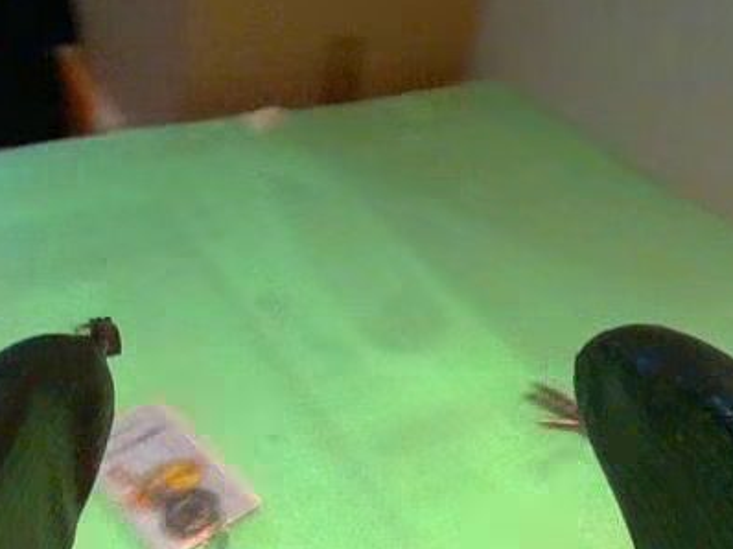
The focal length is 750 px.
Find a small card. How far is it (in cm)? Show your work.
Position in the image: (166, 485)
Edges: (121, 513), (205, 450)
Size in the image = sqrt((205 - 121)^2 + (513 - 450)^2) = 105 px
Physical size ≈ 4.7 cm
Depth = focal length * physical size / size in the image = 750 * 4.7 / 105 = 33.6 cm
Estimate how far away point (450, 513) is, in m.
0.339
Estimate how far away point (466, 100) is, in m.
0.723
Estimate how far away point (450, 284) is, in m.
0.479
